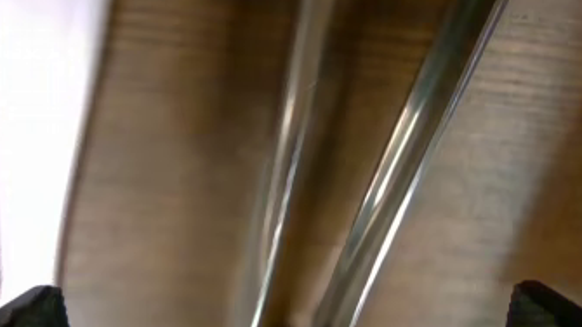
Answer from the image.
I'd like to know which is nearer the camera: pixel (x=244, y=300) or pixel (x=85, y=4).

pixel (x=85, y=4)

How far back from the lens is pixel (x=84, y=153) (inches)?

4.5

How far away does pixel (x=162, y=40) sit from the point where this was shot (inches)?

4.0

